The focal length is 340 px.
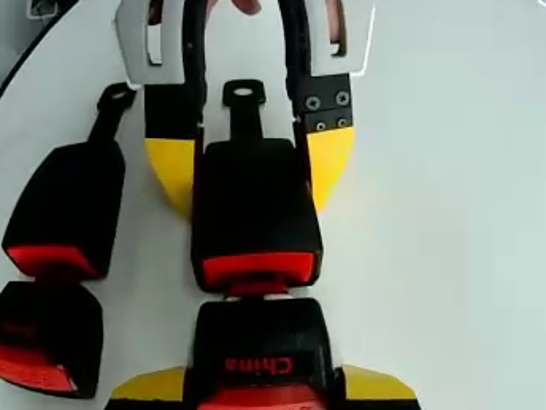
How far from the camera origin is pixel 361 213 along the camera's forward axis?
0.562 feet

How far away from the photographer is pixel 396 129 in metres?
0.213

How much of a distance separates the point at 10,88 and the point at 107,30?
0.388ft

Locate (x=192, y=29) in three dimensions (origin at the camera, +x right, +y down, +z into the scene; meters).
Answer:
(-0.028, -0.064, 0.108)

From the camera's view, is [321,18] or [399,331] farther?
[399,331]

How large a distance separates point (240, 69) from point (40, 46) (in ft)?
0.832

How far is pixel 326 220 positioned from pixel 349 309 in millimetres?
47

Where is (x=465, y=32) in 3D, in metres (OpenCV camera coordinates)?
(0.239, -0.214, 0.323)

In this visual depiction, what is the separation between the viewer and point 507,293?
148 mm

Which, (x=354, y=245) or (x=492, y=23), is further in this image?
(x=492, y=23)

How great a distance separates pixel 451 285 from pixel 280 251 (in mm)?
95

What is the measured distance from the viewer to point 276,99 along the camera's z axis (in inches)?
8.68

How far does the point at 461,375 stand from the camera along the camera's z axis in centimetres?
12.2

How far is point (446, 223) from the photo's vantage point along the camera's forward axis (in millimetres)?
172

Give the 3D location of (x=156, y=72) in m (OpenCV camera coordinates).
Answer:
(-0.043, -0.050, 0.113)

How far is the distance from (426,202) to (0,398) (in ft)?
0.809

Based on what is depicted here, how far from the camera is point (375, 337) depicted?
0.436 feet

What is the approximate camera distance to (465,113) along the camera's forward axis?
233mm

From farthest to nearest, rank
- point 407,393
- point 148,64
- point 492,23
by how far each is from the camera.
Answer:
1. point 492,23
2. point 148,64
3. point 407,393

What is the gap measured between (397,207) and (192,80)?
4.87 inches

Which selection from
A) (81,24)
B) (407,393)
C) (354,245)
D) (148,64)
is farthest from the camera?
(81,24)

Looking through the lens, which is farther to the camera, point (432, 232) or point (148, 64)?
point (432, 232)

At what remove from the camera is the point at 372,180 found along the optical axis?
186 millimetres
